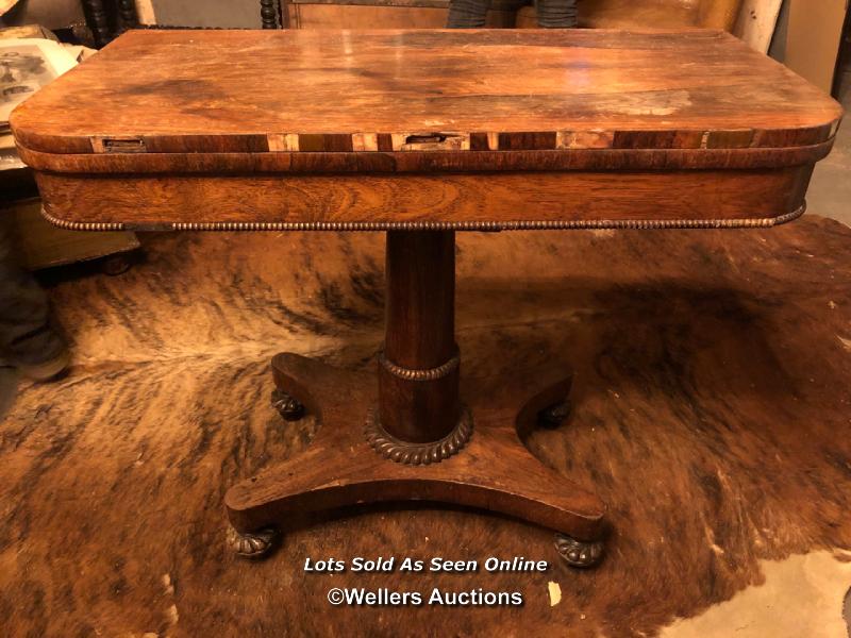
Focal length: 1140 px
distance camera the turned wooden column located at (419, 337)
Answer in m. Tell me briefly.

Around 1.45 m.

